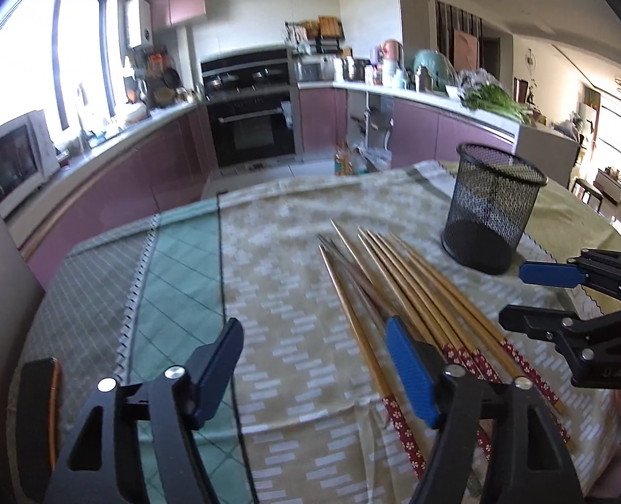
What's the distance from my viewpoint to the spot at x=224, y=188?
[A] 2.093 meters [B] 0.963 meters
A
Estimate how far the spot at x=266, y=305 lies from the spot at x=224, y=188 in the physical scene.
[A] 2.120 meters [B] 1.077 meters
A
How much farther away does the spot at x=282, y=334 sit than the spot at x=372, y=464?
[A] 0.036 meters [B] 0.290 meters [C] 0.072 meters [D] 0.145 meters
C
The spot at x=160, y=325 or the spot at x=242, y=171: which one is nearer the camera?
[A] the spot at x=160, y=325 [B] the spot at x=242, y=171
A
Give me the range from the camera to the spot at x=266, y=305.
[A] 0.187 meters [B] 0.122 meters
A
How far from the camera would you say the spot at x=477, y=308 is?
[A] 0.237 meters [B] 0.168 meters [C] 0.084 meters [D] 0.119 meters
B
